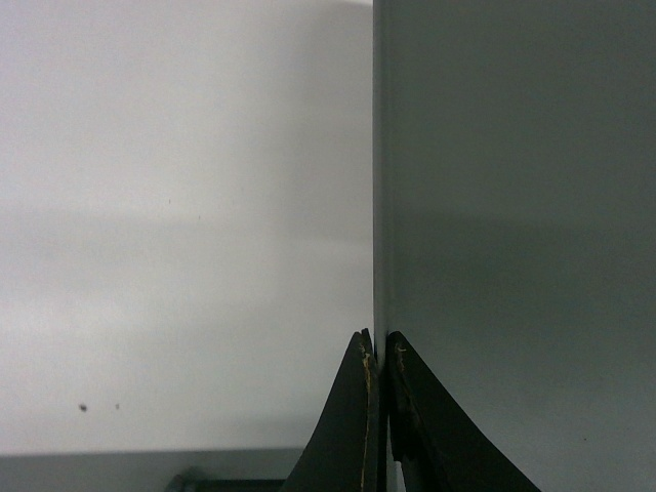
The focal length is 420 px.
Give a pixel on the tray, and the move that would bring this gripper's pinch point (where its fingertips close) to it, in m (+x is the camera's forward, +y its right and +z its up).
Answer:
[511, 236], offset (0.017, 0.041, 0.028)

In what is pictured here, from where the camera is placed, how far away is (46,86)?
0.697 feet

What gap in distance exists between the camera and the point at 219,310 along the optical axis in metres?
0.20

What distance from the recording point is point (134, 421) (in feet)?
0.60

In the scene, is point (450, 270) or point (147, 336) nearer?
point (450, 270)

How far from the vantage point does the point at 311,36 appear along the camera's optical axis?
237 millimetres

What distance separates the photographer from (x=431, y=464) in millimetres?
68

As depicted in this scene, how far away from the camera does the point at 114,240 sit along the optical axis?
200 millimetres

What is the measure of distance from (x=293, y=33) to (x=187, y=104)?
74 millimetres

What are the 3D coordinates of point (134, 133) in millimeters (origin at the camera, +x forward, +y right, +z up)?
(214, -105, 62)

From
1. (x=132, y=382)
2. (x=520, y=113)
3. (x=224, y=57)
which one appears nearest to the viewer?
(x=520, y=113)

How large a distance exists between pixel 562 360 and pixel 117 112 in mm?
228

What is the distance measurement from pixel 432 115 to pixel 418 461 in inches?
3.88

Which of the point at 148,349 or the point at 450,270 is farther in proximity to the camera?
the point at 148,349

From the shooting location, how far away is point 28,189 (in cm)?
20.0

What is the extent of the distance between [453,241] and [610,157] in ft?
0.21

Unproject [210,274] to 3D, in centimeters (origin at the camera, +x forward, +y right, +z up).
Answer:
(20.2, -6.2, -1.0)

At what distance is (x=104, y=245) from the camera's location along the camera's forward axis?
19.8 centimetres
